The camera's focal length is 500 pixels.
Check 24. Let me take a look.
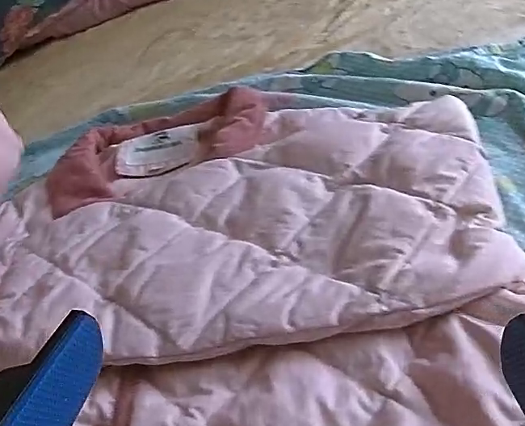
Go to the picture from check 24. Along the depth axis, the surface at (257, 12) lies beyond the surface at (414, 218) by 55.7 cm.
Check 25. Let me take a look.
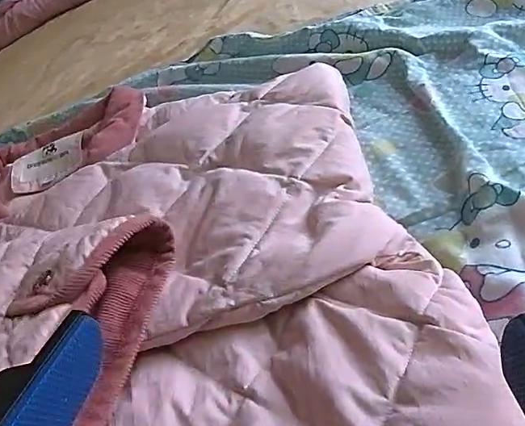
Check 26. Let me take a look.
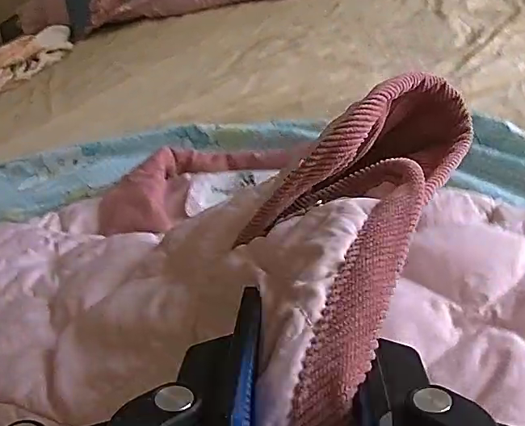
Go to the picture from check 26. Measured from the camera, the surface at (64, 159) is 59.1 cm away.
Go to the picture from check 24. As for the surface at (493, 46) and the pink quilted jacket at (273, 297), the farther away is the surface at (493, 46).
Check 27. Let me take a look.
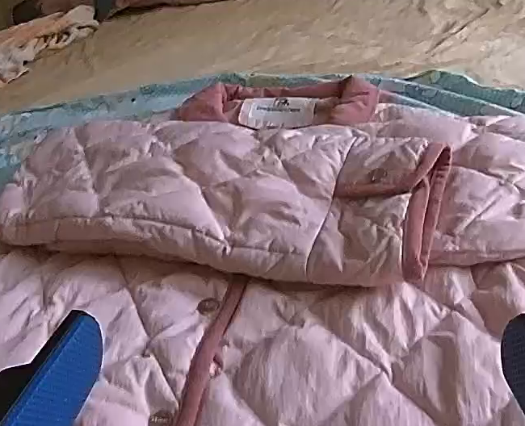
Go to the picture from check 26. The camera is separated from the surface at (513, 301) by 23.1 cm.
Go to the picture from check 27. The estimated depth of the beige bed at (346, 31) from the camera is 89.1 cm.
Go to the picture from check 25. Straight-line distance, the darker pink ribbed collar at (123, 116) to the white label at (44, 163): 10.6 cm.
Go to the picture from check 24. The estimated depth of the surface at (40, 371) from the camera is 9.1 cm.
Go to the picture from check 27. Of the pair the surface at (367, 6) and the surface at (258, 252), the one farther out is the surface at (367, 6).
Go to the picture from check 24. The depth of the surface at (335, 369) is 24.5 cm.
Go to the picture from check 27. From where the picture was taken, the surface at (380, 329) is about 29.1 cm away.
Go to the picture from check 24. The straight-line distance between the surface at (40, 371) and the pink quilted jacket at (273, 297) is 19.1 cm.
